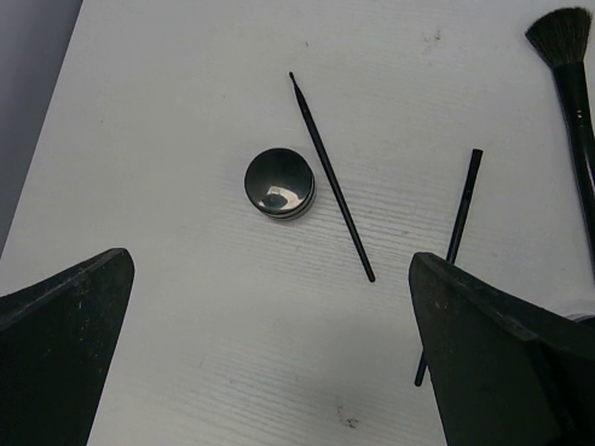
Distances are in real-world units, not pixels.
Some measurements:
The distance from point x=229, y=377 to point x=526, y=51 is 308 mm.
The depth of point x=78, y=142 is 364 mm.
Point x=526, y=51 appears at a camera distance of 329 mm.
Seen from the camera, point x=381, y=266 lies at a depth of 323 mm.
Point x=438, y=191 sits 324 mm from the camera.
